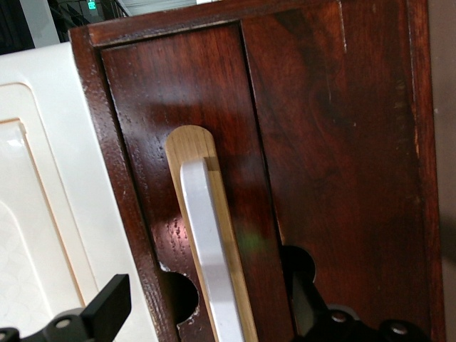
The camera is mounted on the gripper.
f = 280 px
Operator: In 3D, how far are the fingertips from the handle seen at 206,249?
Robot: 2 cm
